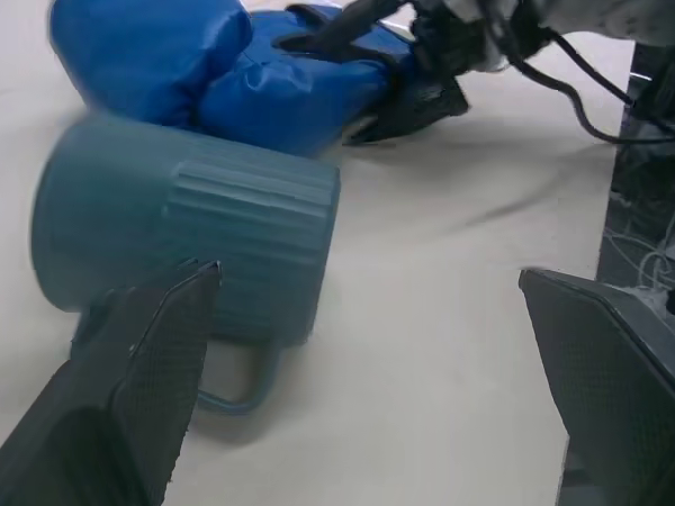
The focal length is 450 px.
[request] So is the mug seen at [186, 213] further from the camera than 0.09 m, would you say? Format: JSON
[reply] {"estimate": true}
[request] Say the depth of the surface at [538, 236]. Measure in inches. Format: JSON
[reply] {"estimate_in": 10.4}
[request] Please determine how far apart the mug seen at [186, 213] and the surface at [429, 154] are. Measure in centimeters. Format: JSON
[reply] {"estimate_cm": 20.1}
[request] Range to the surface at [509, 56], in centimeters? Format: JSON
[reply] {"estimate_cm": 29.2}
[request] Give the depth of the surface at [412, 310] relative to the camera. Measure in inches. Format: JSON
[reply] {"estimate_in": 8.4}
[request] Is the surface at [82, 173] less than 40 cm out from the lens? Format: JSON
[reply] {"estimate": true}
